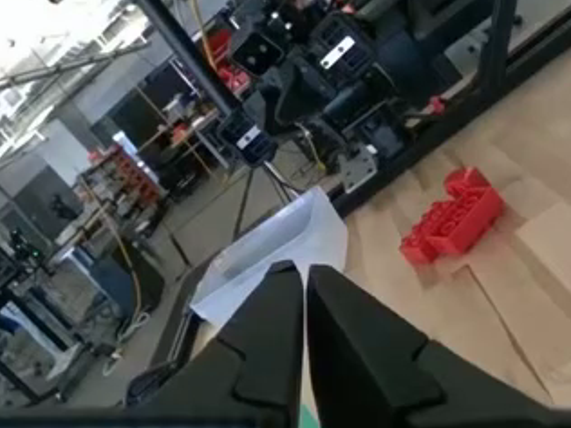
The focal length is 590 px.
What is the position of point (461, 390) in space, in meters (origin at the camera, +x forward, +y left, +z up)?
(0.063, -0.018, -0.018)

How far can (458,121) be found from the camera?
70.1 centimetres

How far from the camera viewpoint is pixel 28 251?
4181 mm

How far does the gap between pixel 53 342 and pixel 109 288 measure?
572mm

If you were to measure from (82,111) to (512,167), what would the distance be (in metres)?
4.351

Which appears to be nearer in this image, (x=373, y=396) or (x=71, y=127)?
(x=373, y=396)

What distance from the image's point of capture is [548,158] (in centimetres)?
51.0

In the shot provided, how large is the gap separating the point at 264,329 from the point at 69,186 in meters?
4.599

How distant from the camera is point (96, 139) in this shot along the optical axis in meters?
4.437

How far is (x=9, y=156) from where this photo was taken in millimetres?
4345

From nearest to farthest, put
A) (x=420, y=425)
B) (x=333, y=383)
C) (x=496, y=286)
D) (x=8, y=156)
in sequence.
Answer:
(x=420, y=425)
(x=333, y=383)
(x=496, y=286)
(x=8, y=156)

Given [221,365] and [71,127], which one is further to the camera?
[71,127]

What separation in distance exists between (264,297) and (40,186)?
4.621 metres

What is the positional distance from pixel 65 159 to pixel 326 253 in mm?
4162

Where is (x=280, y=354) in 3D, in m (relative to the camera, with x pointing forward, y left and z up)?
(0.071, 0.001, -0.017)

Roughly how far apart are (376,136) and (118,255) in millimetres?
3539

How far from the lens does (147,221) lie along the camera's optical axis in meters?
4.451

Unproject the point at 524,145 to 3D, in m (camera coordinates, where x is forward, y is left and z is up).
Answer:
(0.551, -0.221, 0.064)

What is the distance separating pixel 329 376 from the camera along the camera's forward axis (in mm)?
86

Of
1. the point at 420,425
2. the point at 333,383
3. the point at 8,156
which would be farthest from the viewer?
the point at 8,156

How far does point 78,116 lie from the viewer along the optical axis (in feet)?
14.511

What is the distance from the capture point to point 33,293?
13.175ft

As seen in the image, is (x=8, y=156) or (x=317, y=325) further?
(x=8, y=156)
